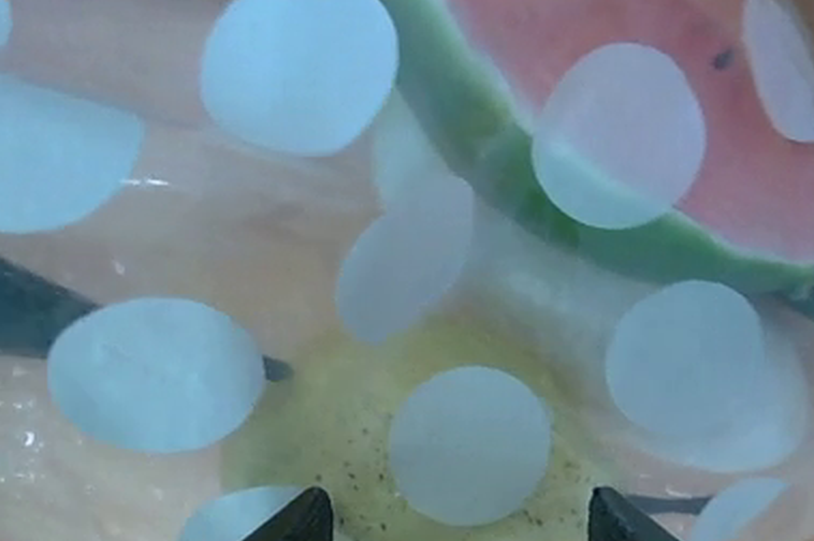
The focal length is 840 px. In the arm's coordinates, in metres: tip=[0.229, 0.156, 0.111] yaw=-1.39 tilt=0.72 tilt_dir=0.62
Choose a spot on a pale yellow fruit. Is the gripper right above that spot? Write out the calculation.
Pale yellow fruit: pixel (402, 529)
Spot straight below the gripper: (461, 507)
Gap right in the image ≈ -0.006 m
Gap up in the image ≈ -0.001 m
Image right, in the arm's axes = (cos(yaw), sin(yaw)) = (cos(-1.39), sin(-1.39)) = (0.180, -0.984)
Image up, in the arm's axes = (-sin(yaw), cos(yaw)) = (0.984, 0.180)
Move = gap right × image right + gap up × image up = -0.006 × (0.180, -0.984) + (-0.001) × (0.984, 0.180) = (-0.002, 0.006) m
Target = tip + move = (0.229, 0.156) + (-0.002, 0.006) = (0.227, 0.162) m
Length of the move = √((-0.002)² + 0.006²) = 0.006 m
Lined up (within 0.02 m)? 0.006 < 0.02, so yes
